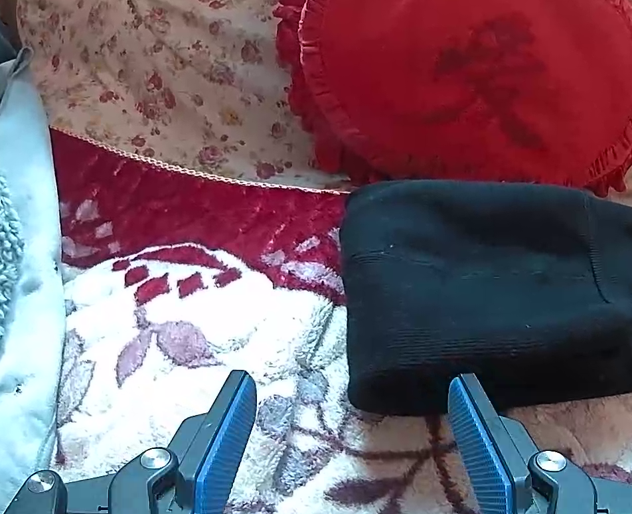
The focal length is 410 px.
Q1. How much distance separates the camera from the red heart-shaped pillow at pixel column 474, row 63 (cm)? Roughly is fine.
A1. 32 cm

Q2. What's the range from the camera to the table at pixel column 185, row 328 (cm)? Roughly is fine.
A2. This photo doesn't show any table.

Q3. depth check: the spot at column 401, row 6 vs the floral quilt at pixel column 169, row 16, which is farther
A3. the floral quilt at pixel column 169, row 16

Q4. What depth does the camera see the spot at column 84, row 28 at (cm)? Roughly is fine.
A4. 50 cm

